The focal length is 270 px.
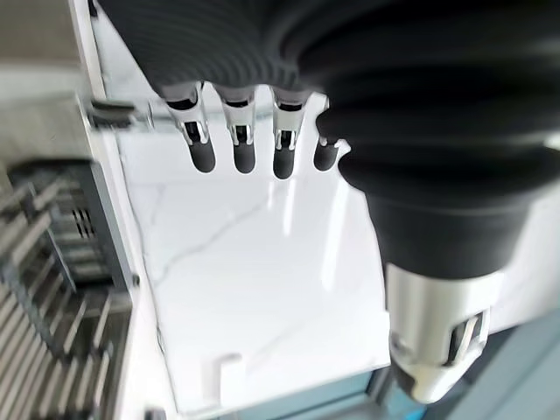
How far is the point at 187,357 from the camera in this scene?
2.421 feet

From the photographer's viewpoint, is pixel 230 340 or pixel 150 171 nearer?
pixel 150 171

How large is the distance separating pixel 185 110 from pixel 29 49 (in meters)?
0.300

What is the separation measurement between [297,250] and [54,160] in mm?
497

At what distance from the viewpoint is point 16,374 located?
23.4 centimetres

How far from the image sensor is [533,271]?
3.695 feet

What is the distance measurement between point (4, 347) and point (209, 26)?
1.053 feet

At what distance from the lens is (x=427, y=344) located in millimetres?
66

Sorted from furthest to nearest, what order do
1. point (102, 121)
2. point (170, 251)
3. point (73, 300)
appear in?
point (170, 251)
point (73, 300)
point (102, 121)

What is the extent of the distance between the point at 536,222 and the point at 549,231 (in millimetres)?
124

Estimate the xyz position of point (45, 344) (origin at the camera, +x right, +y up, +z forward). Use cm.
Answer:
(-24.9, -12.4, 28.5)

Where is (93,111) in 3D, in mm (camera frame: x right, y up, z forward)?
(-212, 131, 305)

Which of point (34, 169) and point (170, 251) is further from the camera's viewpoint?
point (170, 251)

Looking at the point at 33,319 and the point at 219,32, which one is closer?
the point at 219,32

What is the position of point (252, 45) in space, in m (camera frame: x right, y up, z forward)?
(-0.007, 0.043, 0.063)

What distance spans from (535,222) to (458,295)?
1255mm

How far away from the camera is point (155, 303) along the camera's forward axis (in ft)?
2.032

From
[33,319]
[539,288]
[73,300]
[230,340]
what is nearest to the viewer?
[33,319]

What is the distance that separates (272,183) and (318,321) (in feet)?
1.627

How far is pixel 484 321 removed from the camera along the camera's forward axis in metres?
0.062

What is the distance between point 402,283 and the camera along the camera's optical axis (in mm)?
63

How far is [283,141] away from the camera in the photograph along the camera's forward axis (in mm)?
153

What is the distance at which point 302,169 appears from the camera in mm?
575
